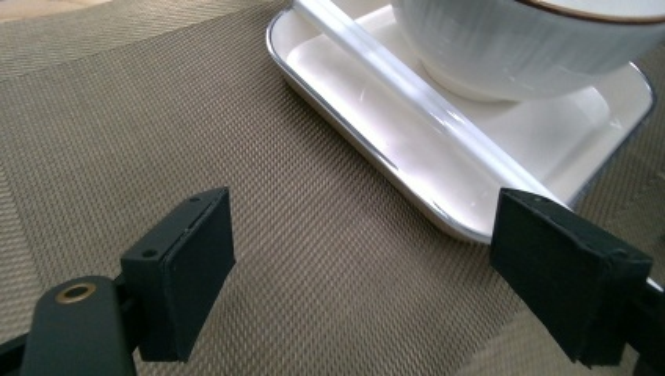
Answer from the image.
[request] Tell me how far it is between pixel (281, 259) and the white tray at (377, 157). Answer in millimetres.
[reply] 51 millimetres.
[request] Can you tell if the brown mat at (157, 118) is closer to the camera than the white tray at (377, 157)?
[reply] No.
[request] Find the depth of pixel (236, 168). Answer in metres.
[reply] 0.139 metres.
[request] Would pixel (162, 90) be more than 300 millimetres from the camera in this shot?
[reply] No.
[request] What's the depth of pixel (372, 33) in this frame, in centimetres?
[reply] 18.8 centimetres.
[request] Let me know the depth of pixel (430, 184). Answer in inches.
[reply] 5.6 inches.
